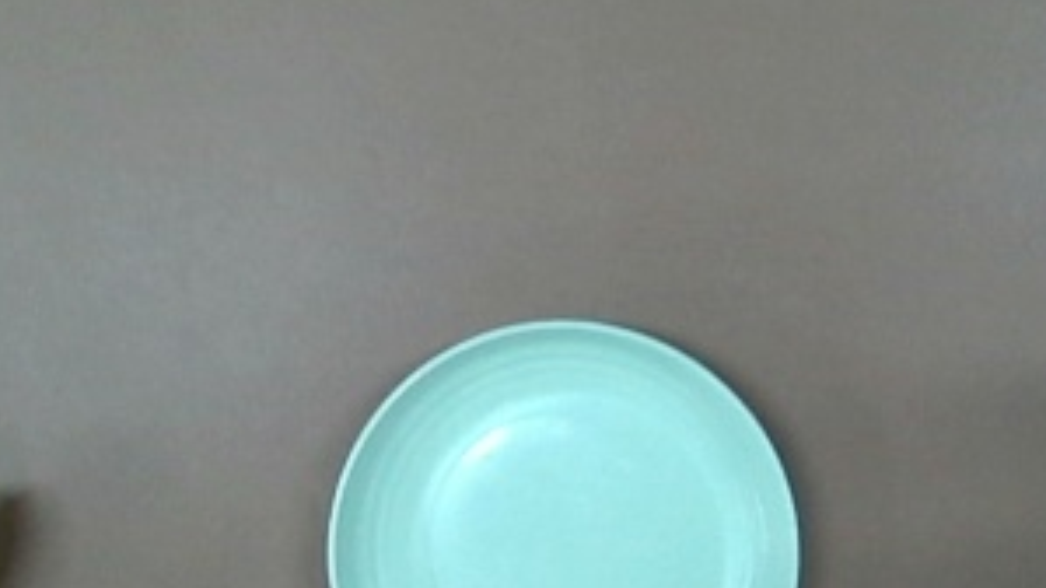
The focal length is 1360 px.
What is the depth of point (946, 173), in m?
0.576
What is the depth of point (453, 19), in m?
0.576
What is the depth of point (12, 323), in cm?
59.2
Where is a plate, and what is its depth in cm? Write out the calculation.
Location: (561, 547)
Endpoints: (330, 554), (795, 554)
Apparent size = 795 - 330 = 465 px
Physical size ≈ 19.7 cm
Distance = focal length · physical size / apparent size = 1360 · 19.7 / 465 = 57.6 cm
